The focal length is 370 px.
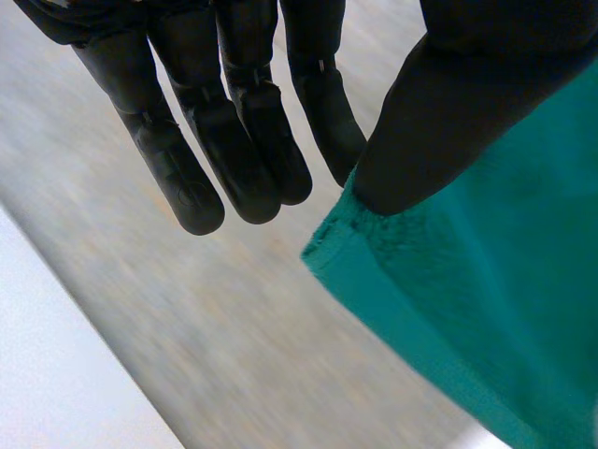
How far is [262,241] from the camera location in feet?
1.979

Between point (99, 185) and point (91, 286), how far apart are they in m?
0.181

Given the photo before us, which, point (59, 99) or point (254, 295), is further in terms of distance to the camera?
point (59, 99)

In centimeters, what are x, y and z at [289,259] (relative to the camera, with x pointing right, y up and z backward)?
(-1.7, -5.1, -59.3)

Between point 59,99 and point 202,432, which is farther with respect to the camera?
point 59,99

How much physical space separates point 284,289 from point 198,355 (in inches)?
6.97

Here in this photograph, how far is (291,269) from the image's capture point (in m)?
0.590

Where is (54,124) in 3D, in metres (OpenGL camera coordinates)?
(-0.468, 0.196, -0.693)

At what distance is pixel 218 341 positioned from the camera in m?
0.590

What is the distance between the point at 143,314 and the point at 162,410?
0.156 metres

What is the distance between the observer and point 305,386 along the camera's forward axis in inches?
22.14

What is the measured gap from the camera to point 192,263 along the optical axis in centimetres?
61.5

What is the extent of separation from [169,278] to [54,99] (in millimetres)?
426

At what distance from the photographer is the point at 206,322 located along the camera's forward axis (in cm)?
59.8

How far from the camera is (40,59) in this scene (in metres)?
0.719

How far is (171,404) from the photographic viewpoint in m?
0.587

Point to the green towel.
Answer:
(467,309)
